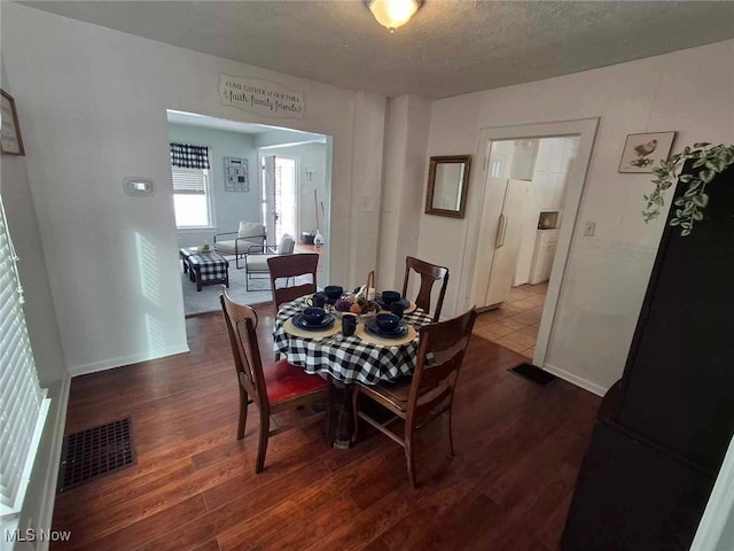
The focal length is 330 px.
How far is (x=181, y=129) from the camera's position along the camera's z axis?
5922 millimetres

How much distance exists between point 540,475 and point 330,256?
2686 mm

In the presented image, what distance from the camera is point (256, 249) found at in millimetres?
5605

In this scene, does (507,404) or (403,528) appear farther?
(507,404)

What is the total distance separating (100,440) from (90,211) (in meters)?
1.53

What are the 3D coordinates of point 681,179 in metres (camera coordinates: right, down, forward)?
(0.95, -0.29, 0.98)

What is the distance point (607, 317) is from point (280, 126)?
3211mm

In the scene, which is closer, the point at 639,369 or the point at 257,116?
the point at 639,369

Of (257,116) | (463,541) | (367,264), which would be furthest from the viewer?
(367,264)

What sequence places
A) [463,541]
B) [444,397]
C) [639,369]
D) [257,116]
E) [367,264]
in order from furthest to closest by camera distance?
[367,264] > [257,116] > [444,397] > [463,541] > [639,369]

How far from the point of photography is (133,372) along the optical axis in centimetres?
254

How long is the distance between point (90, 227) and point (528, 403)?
3448mm

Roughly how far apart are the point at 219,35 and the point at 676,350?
293cm

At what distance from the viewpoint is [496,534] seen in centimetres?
149

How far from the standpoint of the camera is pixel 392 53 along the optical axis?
2340 mm

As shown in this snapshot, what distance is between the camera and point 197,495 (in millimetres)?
1593

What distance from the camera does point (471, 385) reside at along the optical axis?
8.64 ft

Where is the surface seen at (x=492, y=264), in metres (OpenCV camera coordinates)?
(1.53, -0.13, 3.96)

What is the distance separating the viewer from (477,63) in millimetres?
2471

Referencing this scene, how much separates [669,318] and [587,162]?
1921mm

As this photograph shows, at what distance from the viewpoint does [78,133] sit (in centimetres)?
218

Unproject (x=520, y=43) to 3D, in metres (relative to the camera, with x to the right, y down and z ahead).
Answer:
(0.99, -1.50, 2.10)

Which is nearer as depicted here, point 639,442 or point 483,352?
point 639,442
